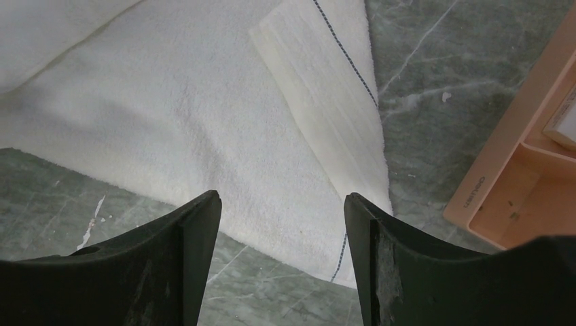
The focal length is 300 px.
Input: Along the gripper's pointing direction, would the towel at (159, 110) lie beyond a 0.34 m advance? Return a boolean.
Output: False
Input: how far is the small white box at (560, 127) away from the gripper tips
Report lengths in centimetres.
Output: 24.4 cm
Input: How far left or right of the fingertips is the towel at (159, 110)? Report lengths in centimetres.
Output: 12.5 cm to the left
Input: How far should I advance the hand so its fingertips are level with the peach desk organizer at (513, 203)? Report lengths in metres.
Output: 0.068 m
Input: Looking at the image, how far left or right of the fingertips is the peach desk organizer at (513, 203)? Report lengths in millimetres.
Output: 216 mm to the right
